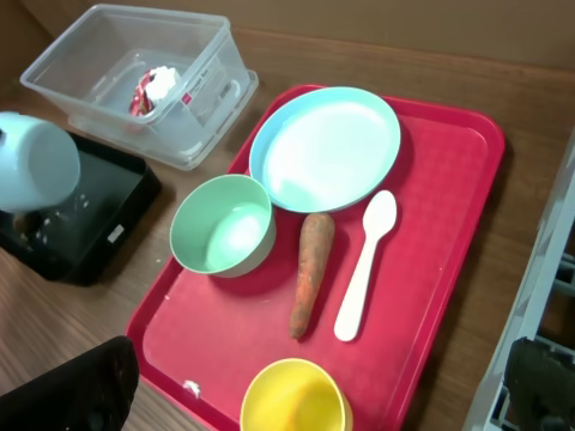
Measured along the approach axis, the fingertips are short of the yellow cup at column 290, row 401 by 145 millimetres.
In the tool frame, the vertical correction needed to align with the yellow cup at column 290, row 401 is 191 millimetres down.
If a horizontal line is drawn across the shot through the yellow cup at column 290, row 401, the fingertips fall above it.
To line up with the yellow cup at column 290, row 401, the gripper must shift left.
